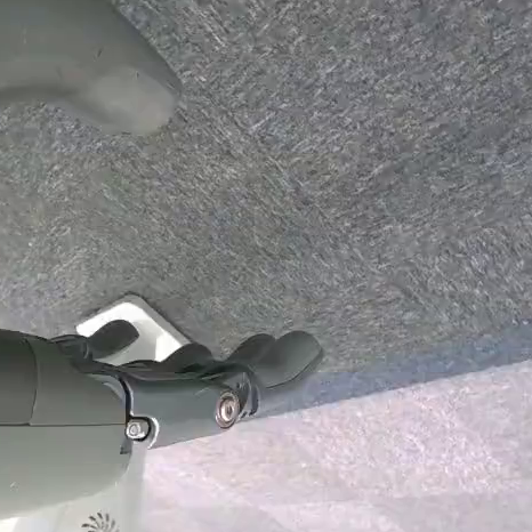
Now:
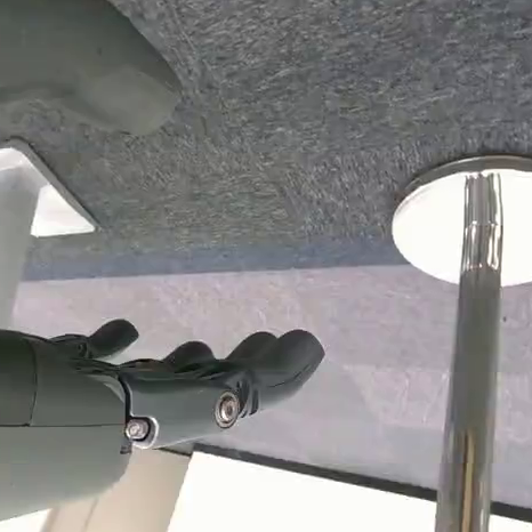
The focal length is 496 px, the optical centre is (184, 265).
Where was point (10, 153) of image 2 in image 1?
[125, 308]
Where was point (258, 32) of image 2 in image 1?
[343, 139]
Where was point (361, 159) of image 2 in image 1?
[487, 237]
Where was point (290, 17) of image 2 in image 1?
[372, 117]
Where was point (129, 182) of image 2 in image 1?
[242, 315]
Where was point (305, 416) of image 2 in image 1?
out of view
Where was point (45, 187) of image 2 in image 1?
[161, 336]
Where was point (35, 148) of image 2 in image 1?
[148, 300]
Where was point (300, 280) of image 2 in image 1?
[454, 390]
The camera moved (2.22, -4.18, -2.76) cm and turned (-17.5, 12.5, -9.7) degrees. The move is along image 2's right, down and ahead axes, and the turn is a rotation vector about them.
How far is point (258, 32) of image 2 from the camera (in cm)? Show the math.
Same point in image 1: (343, 139)
Lens distortion: small
Corrected for the turn = (343, 139) rotated by (17.5, -12.5, 9.7) degrees = (275, -6)
Disparity in y = -6 - 32 = -38 px
Pixels from centre = -6 - 265 = -271 px
Depth = (focal length * move down - pixels from centre * move ahead) / disparity = (496 * (-4.18) - (-271) * (-2.76)) / (-38) = (-2073.28 - 747.96) / (-38) = -2821.24 / (-38) = 74.2 cm
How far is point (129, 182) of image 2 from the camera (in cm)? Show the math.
Same point in image 1: (242, 315)
Lens distortion: small
Corrected for the turn = (242, 315) rotated by (17.5, -12.5, 9.7) degrees = (137, 162)
Disparity in y = 162 - 182 = -20 px
Pixels from centre = 162 - 265 = -103 px
Depth = (focal length * move down - pixels from centre * move ahead) / disparity = (496 * (-4.18) - (-103) * (-2.76)) / (-20) = (-2073.28 - 284.28) / (-20) = -2357.56 / (-20) = 117.9 cm
